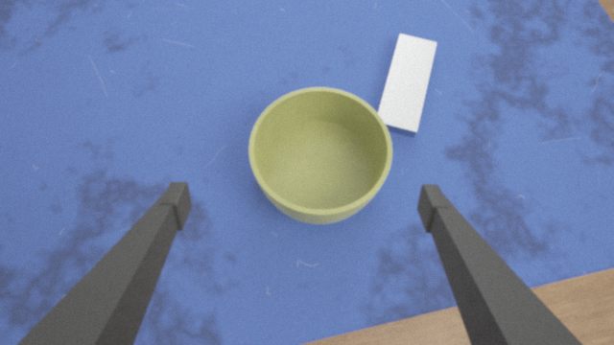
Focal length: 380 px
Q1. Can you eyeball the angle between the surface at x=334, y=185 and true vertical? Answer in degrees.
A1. 90

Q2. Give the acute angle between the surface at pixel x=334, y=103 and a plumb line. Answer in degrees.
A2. 5

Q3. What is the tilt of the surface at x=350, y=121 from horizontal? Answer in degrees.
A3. 80

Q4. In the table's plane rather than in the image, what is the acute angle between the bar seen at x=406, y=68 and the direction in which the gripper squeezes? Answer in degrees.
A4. 73

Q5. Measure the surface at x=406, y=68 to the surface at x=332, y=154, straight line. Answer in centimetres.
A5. 10.8

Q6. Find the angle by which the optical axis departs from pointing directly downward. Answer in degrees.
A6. 24

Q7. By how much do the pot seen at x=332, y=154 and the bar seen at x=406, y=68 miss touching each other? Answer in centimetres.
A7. 1.4

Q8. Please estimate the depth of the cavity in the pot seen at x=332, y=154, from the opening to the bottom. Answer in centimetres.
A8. 3.7

